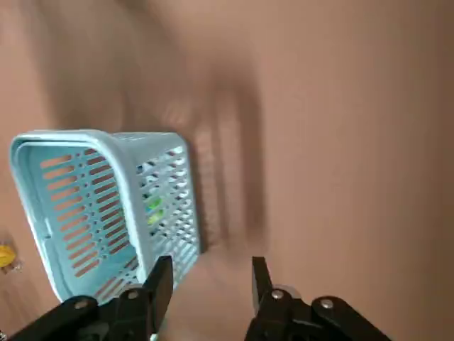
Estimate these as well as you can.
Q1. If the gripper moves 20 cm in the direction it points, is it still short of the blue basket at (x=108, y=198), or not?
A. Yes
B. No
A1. A.

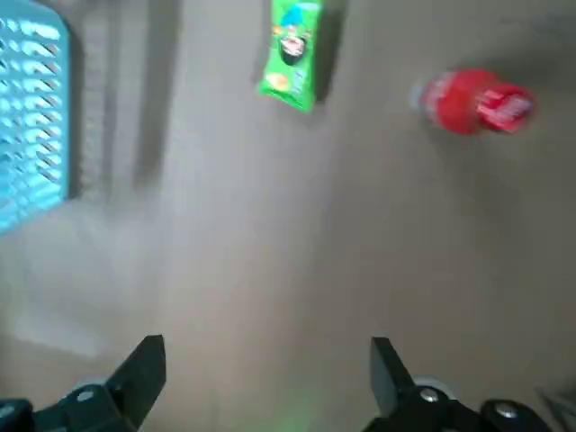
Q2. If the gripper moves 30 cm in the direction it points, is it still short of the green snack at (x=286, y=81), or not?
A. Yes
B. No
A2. B.

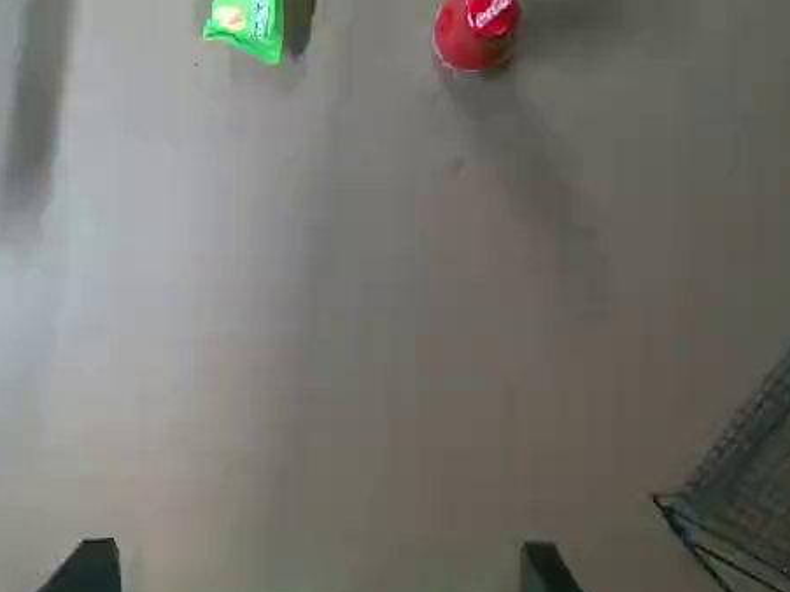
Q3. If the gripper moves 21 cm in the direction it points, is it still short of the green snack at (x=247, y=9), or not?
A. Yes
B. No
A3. A.

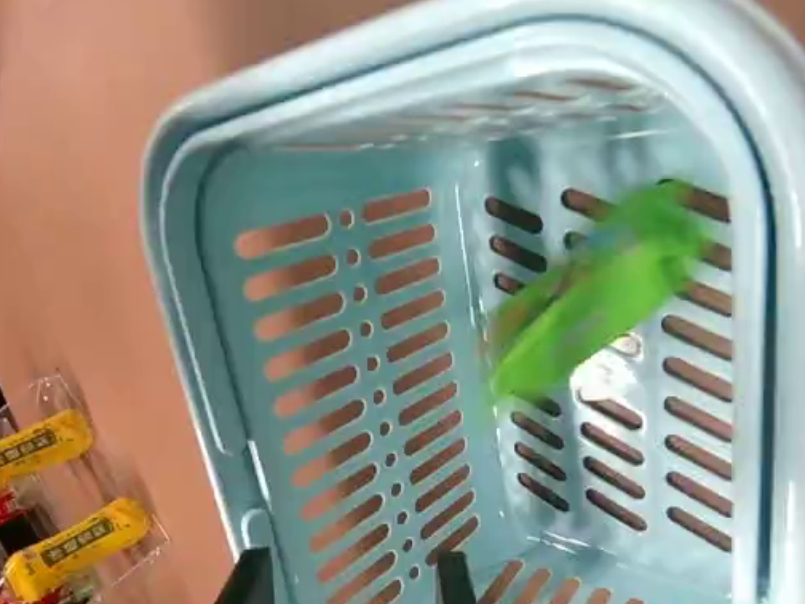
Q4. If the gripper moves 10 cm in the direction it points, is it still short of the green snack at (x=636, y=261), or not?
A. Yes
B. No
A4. A.

